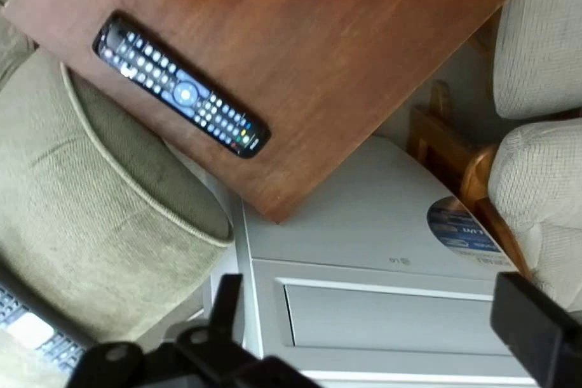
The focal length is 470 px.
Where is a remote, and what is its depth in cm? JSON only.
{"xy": [129, 47], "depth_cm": 47.3}
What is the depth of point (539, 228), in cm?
90.3
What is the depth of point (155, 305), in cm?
54.5
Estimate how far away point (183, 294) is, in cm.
56.1
